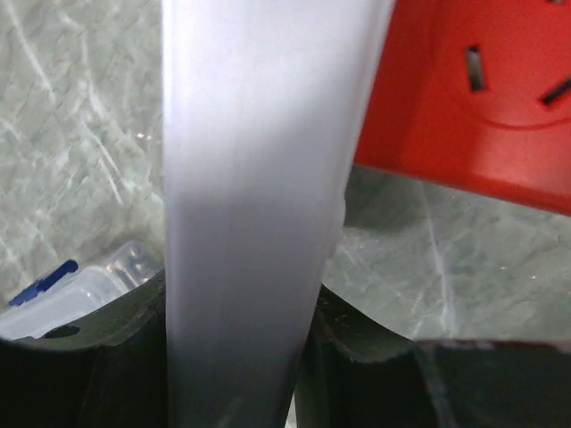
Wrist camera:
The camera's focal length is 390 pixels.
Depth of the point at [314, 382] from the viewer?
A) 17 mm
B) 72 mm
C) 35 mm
B
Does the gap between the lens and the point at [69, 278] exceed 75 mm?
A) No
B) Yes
B
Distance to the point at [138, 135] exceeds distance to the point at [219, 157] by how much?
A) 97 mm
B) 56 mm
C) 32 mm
A
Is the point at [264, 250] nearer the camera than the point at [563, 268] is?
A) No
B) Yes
B
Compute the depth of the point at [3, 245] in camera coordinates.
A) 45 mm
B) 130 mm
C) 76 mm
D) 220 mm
D
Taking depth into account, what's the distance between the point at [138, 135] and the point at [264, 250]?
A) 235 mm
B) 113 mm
B
